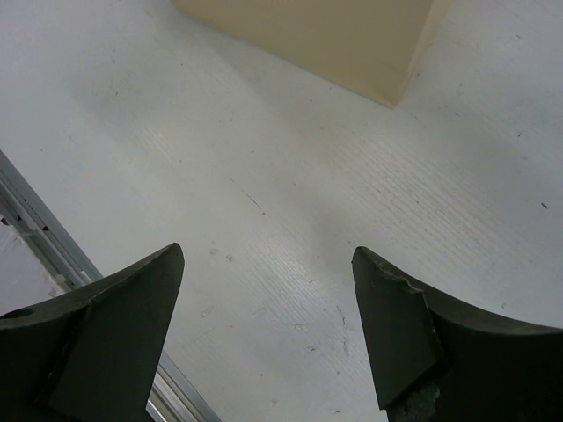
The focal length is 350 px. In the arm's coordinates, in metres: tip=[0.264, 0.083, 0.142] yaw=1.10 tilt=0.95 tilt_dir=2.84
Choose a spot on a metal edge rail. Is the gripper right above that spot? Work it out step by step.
Metal edge rail: pixel (174, 400)
Spot straight below the gripper: (312, 244)
Error right in the image ≈ -0.126 m
Error up in the image ≈ -0.141 m
Image right, in the arm's axes = (cos(yaw), sin(yaw)) = (cos(1.10), sin(1.10)) = (0.454, 0.891)
Image up, in the arm's axes = (-sin(yaw), cos(yaw)) = (-0.891, 0.454)
Move = error right × image right + error up × image up = -0.126 × (0.454, 0.891) + (-0.141) × (-0.891, 0.454) = (0.068, -0.176) m
New position = tip + move = (0.264, 0.083) + (0.068, -0.176) = (0.332, -0.093) m
Length of the move = √(0.068² + (-0.176)²) = 0.189 m
Lined up (within 0.02 m)? 0.189 ≥ 0.02, so no
